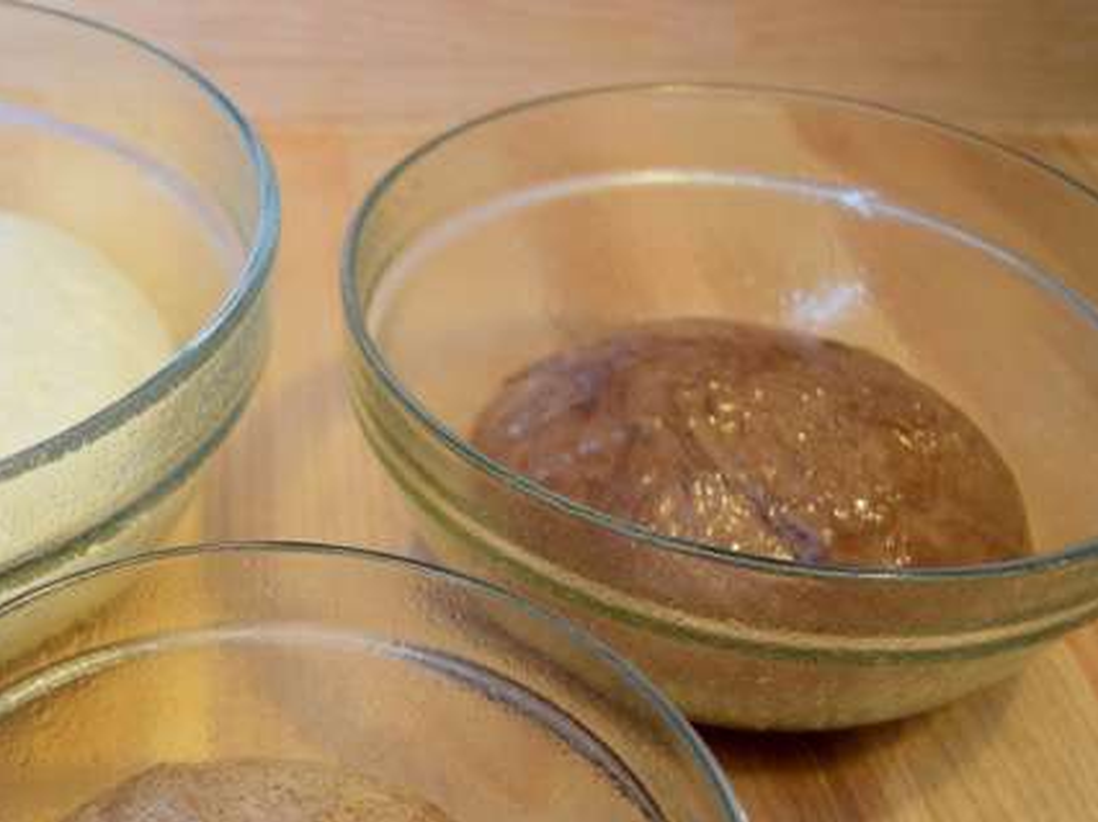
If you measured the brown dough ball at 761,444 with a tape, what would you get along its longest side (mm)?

130 millimetres

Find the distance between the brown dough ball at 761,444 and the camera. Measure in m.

0.552 metres

